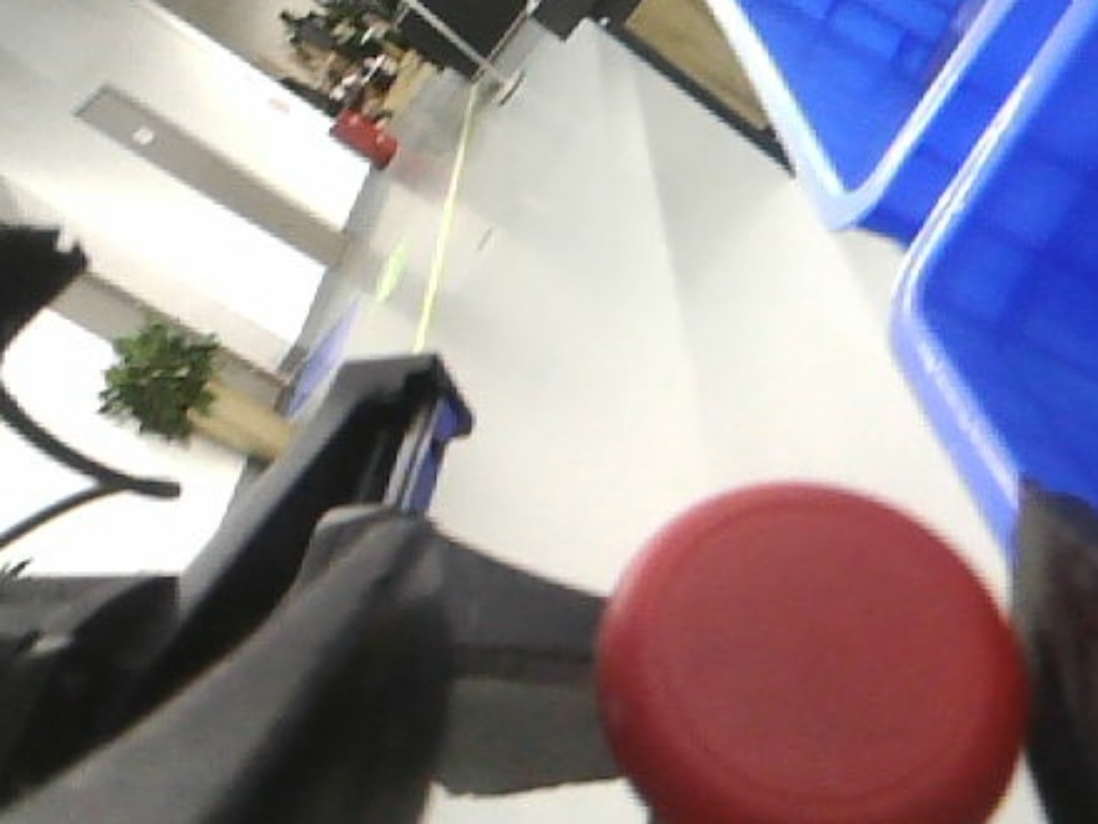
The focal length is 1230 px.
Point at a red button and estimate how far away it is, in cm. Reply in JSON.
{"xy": [812, 675], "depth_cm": 10.2}
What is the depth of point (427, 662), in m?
0.11
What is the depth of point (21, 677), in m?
0.14
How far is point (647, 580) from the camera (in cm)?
10.7
